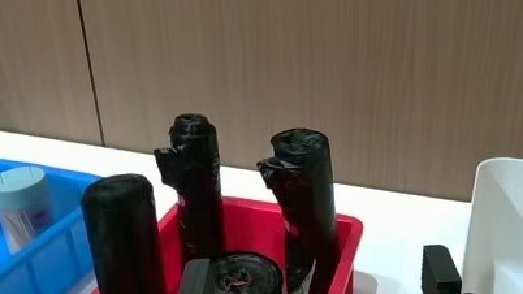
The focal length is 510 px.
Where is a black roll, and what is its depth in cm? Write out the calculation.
Pixel: (119, 203)
Opposite edges: (98, 284), (163, 276)
Size in pixels = √((163 - 98)² + (284 - 276)²) = 65 px
Physical size ≈ 4.2 cm
Depth = focal length × physical size / size in pixels = 510 × 4.2 / 65 = 33.0 cm
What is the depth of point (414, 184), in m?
0.630
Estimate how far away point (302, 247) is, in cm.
41.5
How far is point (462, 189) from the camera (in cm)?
61.4
